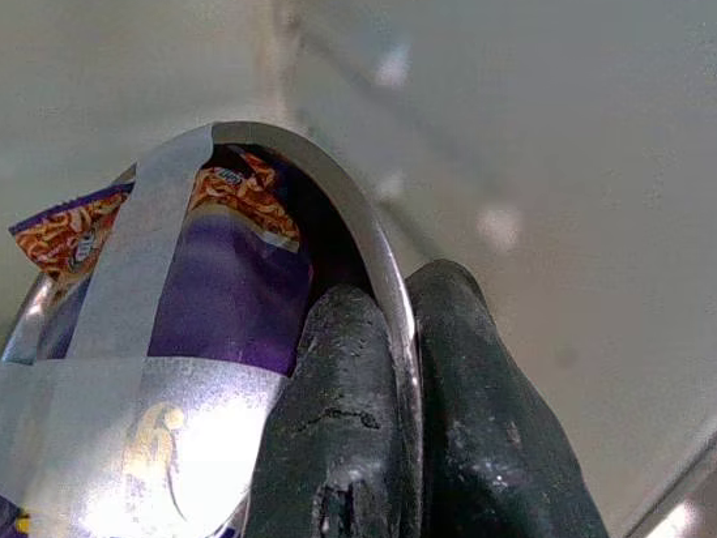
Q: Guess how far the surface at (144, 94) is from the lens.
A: 31.7 centimeters
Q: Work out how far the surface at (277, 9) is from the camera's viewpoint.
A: 28.2 centimeters
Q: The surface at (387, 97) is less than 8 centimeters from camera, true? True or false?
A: false
